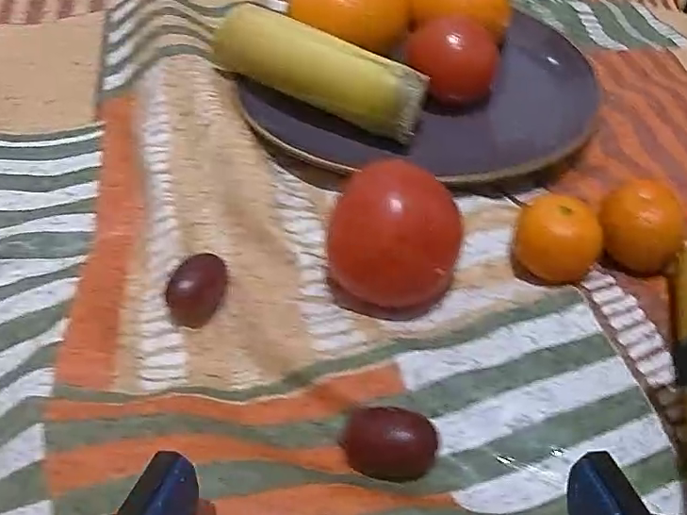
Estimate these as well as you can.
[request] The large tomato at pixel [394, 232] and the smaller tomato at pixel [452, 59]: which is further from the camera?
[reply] Looks like the smaller tomato.
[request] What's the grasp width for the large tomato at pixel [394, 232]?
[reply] About 4.5 centimeters, judging by the image.
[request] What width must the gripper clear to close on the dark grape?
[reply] Just about 2.8 centimeters.
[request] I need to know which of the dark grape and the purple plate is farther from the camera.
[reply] The purple plate is farther.
